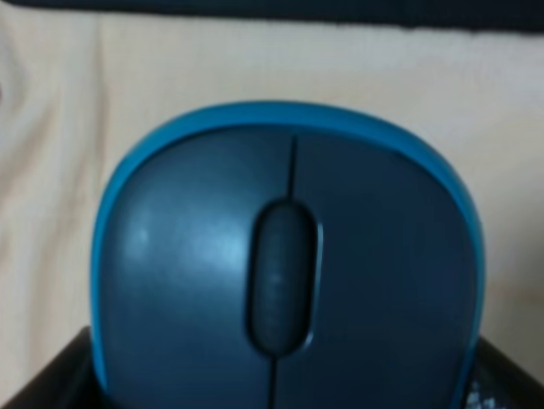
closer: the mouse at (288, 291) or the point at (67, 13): The mouse at (288, 291)
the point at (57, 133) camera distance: 29.5 cm
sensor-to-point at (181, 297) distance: 9.3 cm
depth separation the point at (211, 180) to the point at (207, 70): 18.6 cm
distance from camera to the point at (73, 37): 28.3 cm
